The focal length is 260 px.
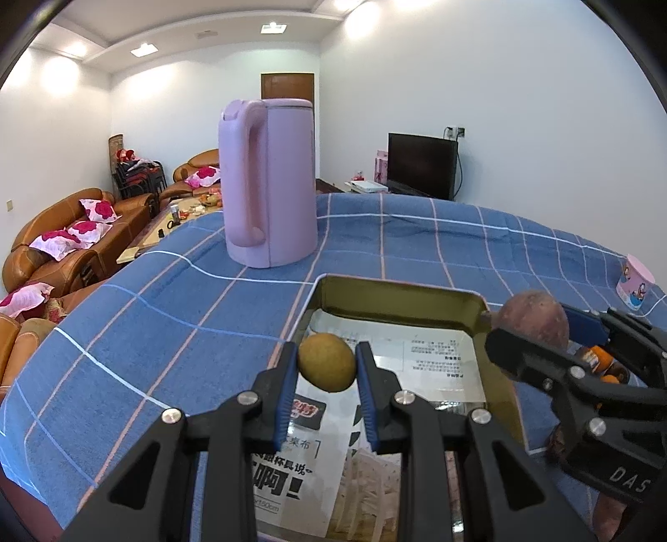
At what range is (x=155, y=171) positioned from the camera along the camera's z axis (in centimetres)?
286.6

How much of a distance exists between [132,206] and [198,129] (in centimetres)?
169.5

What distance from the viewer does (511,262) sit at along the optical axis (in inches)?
13.21

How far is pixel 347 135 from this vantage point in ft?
9.49

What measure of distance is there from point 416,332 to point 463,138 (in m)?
1.72

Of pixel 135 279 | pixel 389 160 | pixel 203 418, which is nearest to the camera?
pixel 203 418

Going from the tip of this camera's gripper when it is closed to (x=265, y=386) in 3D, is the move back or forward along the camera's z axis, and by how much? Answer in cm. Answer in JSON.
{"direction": "back", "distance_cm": 4.4}

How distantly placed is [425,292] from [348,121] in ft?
10.86

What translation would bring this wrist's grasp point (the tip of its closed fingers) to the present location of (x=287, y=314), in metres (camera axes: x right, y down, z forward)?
(-0.038, -0.006, 0.120)

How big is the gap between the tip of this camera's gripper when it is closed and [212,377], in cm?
11.0

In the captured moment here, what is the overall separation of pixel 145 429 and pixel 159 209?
3.42 meters

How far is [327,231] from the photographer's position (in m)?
0.41

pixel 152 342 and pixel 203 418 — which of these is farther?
pixel 152 342

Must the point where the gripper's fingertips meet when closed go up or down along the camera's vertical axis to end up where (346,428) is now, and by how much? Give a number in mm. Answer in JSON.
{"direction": "down", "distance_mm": 59}

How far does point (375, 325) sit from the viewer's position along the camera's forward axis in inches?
9.11

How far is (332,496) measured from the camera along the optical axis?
0.354ft

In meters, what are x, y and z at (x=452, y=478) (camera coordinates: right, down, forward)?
(0.077, 0.116, 0.107)

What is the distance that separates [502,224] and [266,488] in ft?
1.57

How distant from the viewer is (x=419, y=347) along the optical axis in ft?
0.68

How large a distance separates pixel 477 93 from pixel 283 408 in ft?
6.11

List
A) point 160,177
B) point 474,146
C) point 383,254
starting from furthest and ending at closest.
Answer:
point 160,177 → point 474,146 → point 383,254

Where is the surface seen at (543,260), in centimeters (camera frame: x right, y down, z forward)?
(39.1, -4.4, 33.2)

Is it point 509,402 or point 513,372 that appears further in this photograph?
point 509,402

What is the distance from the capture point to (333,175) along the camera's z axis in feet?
11.83

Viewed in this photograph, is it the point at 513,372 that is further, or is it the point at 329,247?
the point at 329,247

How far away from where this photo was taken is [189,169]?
2951 mm

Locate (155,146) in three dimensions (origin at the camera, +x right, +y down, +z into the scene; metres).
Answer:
(-2.668, -2.158, 2.882)
